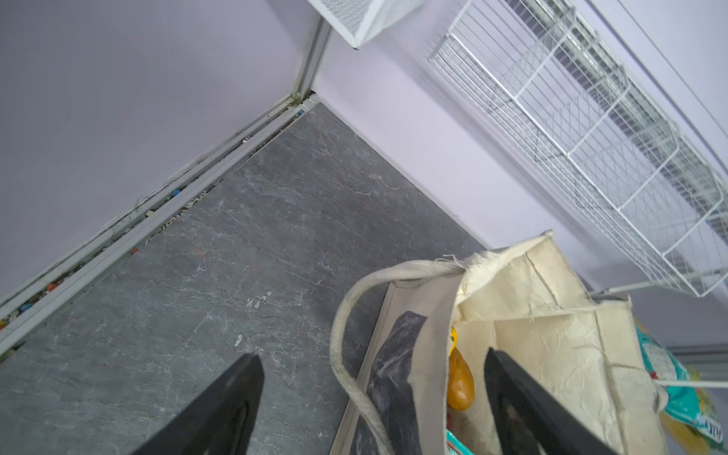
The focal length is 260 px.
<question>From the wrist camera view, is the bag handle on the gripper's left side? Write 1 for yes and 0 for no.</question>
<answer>0</answer>
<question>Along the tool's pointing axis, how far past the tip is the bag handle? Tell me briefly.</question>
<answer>Around 0.122m to go.</answer>
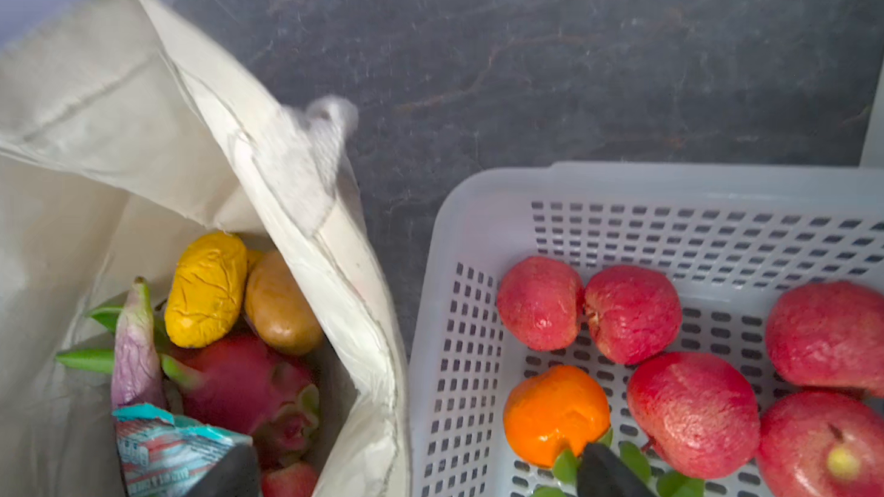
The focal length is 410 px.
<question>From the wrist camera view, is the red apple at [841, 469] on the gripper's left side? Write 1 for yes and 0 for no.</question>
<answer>0</answer>
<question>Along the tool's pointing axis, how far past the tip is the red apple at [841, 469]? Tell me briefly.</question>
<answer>Around 0.058m to go.</answer>
